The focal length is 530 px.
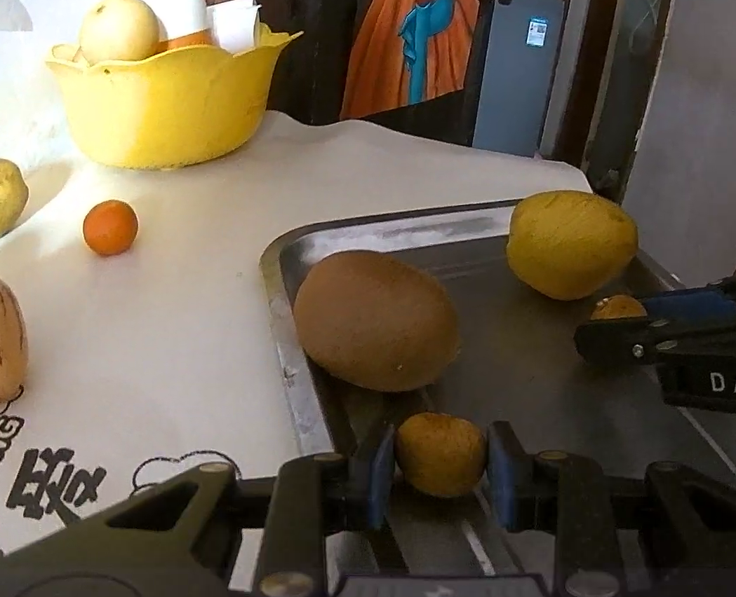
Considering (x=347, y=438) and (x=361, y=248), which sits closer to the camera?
(x=347, y=438)

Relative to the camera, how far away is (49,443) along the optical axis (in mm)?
163

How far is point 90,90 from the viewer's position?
1.000 feet

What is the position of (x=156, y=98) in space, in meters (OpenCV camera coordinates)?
(-0.147, -0.135, 0.317)

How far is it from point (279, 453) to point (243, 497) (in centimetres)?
7.6

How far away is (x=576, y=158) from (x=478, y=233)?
7.177ft

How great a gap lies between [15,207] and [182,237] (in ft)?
0.417

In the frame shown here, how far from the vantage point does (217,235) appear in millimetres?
301

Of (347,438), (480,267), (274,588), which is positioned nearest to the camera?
(274,588)

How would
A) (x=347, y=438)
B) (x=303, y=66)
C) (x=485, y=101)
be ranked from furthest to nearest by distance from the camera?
1. (x=485, y=101)
2. (x=303, y=66)
3. (x=347, y=438)

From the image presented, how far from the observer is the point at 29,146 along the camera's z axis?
36.2 centimetres

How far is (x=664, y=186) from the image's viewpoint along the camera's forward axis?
125.9 cm

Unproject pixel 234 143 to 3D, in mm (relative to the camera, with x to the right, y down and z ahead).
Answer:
(-108, -122, 393)

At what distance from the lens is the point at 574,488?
0.280ft

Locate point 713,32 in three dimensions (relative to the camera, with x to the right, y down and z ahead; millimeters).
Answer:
(836, -686, 965)

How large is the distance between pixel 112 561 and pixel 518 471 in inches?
3.35

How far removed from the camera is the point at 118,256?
0.273 m

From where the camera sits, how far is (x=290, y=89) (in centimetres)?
68.6

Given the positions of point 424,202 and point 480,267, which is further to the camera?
point 424,202

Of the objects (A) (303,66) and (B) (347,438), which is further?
(A) (303,66)

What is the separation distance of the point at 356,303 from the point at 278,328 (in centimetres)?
4.8

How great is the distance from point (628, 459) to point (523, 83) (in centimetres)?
180.6

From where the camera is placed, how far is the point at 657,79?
1.285 m
